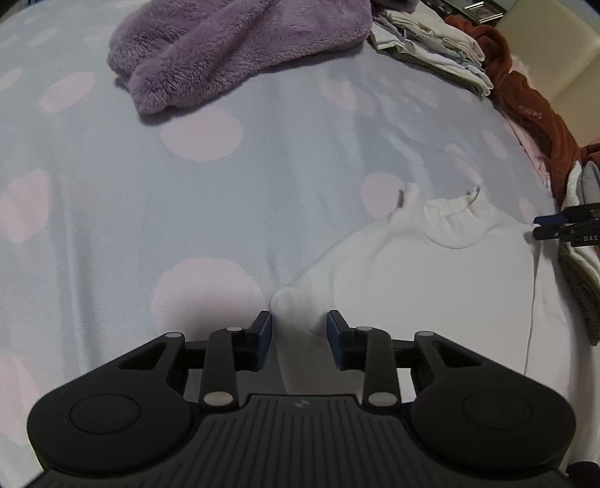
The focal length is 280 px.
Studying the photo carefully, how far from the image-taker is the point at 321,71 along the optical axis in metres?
0.30

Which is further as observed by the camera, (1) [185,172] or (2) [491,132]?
(2) [491,132]

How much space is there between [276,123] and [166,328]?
195 mm

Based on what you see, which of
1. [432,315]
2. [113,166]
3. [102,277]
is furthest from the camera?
[432,315]

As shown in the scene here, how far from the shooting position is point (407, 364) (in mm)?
94

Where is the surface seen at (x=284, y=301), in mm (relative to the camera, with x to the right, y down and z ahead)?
(-11, 33, 177)

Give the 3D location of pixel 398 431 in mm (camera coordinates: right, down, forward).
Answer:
(20, 38, 47)

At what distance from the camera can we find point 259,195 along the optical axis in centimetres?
20.2

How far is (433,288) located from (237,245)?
16.4 centimetres

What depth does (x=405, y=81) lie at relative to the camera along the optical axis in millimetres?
368

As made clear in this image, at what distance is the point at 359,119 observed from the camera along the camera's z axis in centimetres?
27.7

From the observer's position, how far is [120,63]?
0.17 m

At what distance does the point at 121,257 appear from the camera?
0.15 m

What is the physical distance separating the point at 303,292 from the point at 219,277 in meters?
0.06

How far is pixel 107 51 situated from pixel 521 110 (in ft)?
2.60

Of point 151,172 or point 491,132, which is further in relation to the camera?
point 491,132

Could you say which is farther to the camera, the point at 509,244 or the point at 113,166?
the point at 509,244

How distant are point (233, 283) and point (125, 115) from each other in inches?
7.24

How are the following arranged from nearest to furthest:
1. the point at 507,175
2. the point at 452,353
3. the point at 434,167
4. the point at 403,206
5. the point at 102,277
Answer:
the point at 452,353 → the point at 102,277 → the point at 403,206 → the point at 434,167 → the point at 507,175

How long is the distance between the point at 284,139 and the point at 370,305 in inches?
6.12

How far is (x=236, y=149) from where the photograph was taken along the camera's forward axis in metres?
0.21

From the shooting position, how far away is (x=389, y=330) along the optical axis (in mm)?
191

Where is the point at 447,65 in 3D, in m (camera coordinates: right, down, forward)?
(0.293, -0.369, 0.409)
